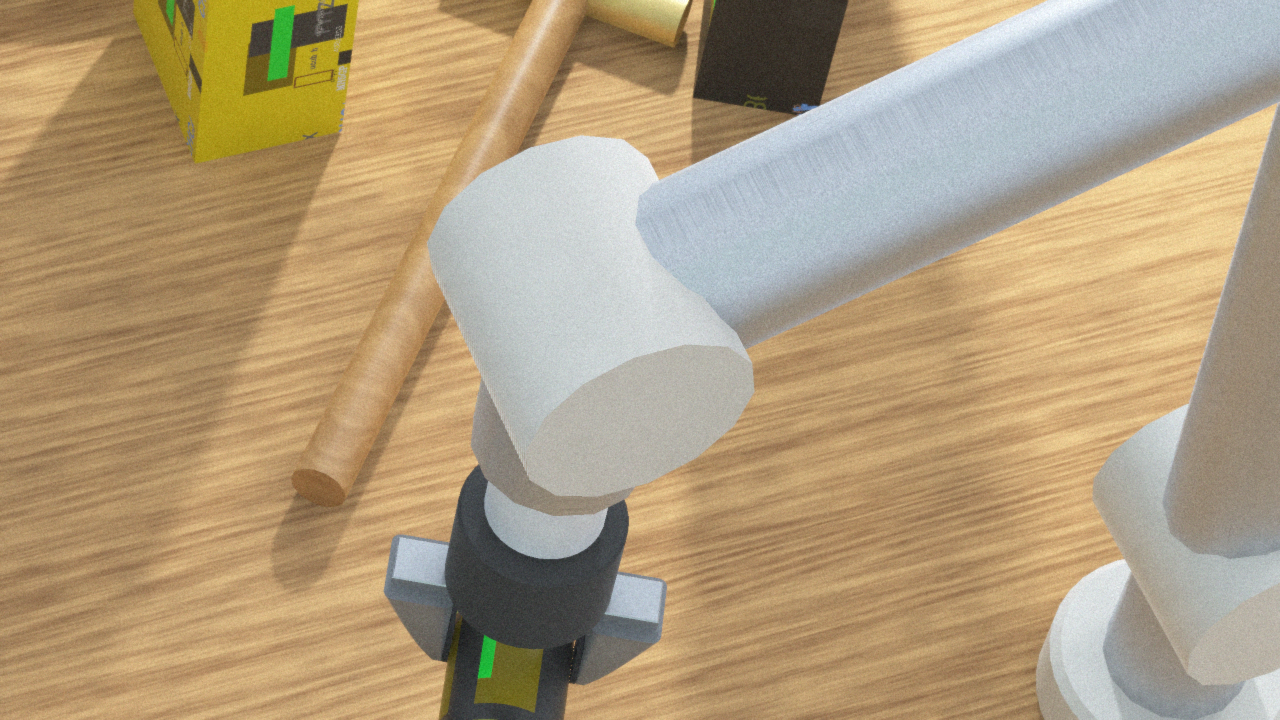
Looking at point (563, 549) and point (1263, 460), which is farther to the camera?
point (1263, 460)

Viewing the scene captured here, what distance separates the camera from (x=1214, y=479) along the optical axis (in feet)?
5.359

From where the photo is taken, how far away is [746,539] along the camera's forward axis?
1.833 meters

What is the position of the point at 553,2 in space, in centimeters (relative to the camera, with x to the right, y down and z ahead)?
(-4.0, -16.3, 195.8)

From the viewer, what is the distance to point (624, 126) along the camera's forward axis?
1.955 m

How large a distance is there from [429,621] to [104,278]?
0.405 metres

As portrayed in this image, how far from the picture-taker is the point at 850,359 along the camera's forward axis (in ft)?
6.221

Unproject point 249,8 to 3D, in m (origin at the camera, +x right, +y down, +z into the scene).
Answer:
(-0.167, -0.150, 1.831)

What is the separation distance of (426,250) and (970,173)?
21.38 inches

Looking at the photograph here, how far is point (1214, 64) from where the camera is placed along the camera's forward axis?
1363 mm

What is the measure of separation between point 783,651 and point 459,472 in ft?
0.523

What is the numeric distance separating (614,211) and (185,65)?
55.9 cm

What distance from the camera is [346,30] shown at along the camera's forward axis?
1.869 meters

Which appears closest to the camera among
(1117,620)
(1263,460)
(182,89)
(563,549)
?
(563,549)

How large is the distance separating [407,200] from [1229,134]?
39.1 centimetres

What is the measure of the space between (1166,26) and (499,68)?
62.3cm

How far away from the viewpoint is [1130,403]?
6.245 ft

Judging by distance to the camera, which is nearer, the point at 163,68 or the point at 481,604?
the point at 481,604

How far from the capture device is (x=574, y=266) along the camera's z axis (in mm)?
1350

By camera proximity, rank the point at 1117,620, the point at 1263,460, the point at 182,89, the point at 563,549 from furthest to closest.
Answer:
the point at 182,89, the point at 1117,620, the point at 1263,460, the point at 563,549

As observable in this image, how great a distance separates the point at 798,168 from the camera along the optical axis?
53.62 inches

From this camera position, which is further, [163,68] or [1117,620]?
[163,68]

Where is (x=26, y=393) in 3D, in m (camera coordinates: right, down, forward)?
(-0.261, 0.014, 1.825)
